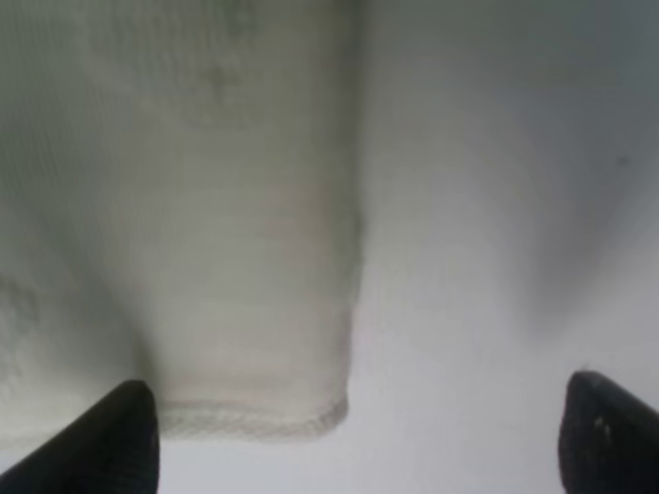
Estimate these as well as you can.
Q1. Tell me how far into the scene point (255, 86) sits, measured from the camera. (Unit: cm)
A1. 10.5 centimeters.

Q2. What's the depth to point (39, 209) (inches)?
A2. 4.4 inches.

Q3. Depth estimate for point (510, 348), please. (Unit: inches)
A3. 5.3 inches.

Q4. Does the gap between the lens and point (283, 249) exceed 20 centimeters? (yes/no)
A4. No.

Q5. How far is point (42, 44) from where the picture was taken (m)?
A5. 0.099 meters.

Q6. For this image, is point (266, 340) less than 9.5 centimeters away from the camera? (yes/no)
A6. No.

